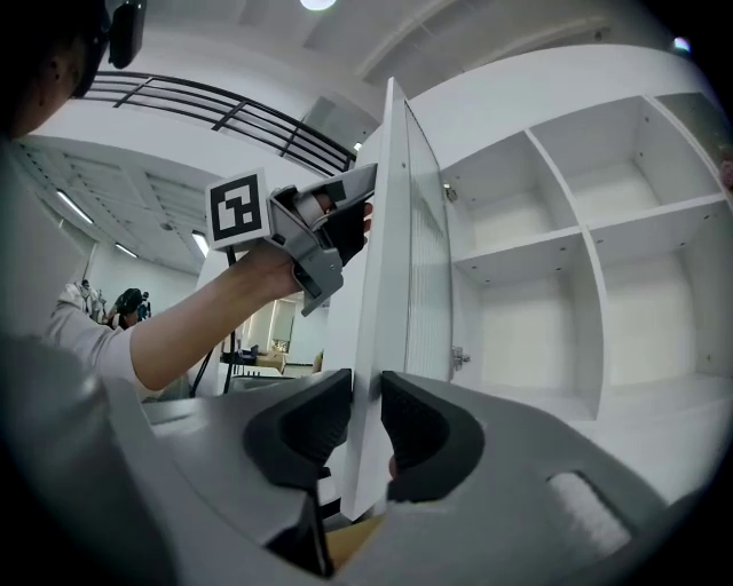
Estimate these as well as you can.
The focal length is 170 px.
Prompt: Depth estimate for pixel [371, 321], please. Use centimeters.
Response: 11.2 cm

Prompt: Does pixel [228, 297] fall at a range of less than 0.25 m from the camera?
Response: Yes

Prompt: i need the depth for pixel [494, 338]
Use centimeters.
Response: 43.5 cm

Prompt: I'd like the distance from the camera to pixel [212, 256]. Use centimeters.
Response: 93.7 cm

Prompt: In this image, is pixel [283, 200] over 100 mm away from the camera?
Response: Yes

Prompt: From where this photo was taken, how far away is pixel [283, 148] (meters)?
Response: 1.543 m

